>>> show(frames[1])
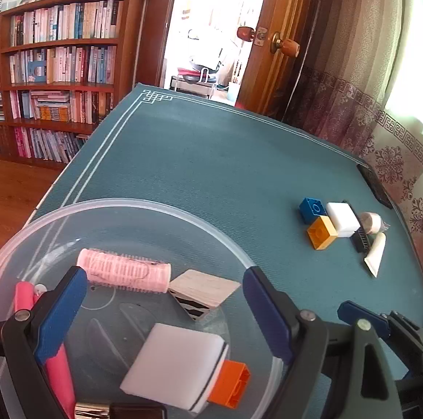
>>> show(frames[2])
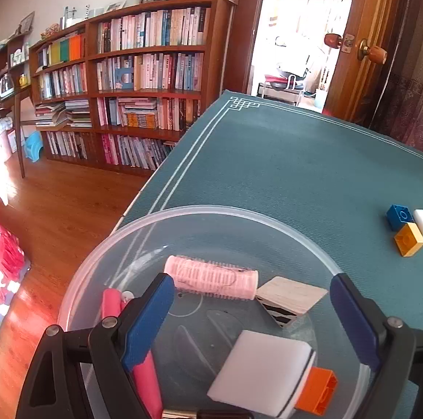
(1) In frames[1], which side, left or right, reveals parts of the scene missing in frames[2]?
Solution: right
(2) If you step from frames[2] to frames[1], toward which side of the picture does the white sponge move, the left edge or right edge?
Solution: left edge
